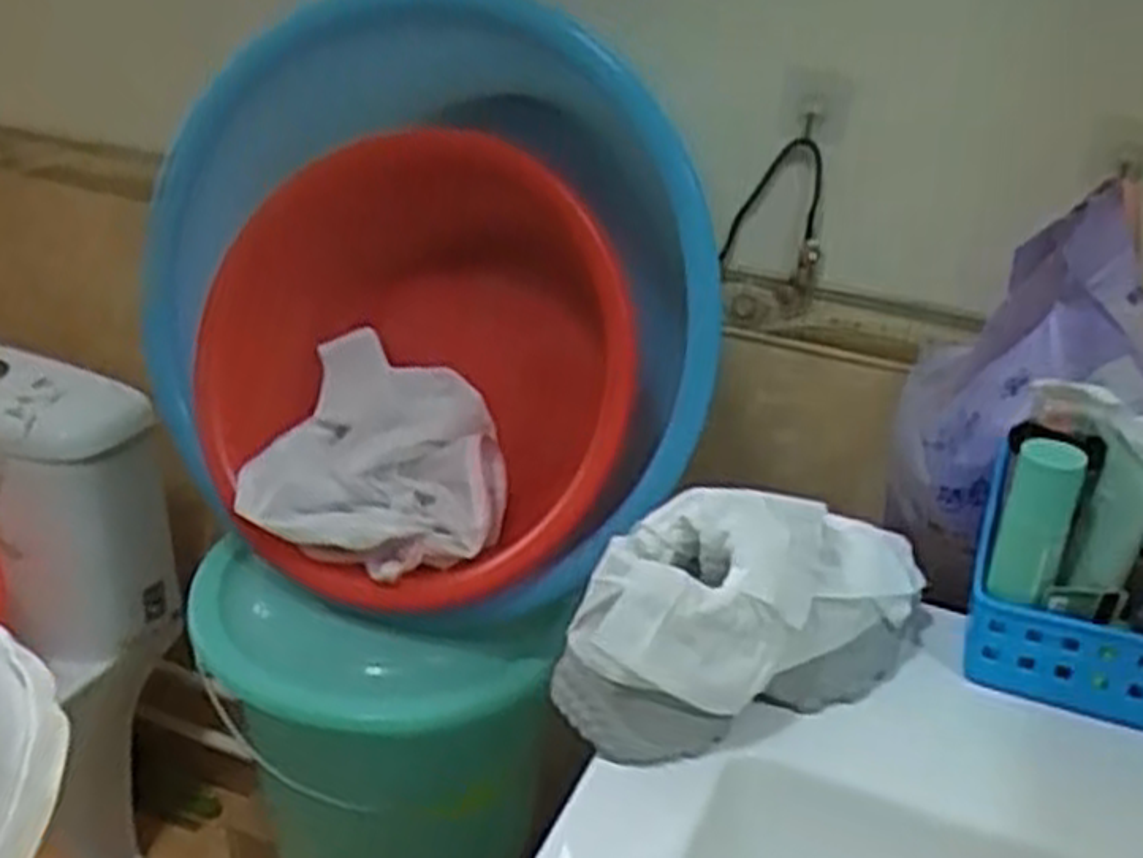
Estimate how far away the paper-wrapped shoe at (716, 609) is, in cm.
80.4
